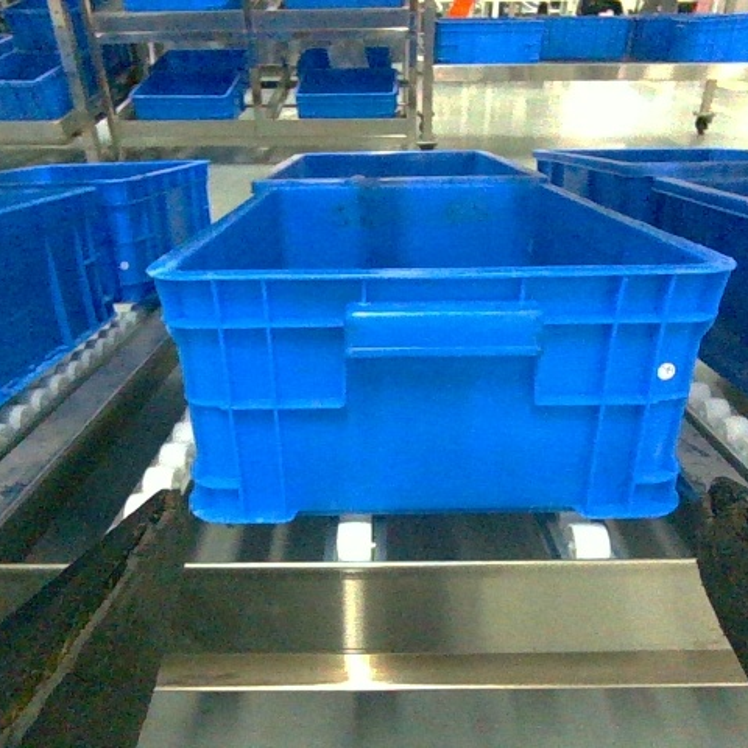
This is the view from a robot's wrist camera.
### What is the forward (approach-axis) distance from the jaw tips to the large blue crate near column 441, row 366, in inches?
Looks like 9 inches.

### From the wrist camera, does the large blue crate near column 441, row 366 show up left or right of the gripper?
For the large blue crate near column 441, row 366, it's right.

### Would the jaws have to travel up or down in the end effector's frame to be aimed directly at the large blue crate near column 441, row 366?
It's down in the gripper's frame.

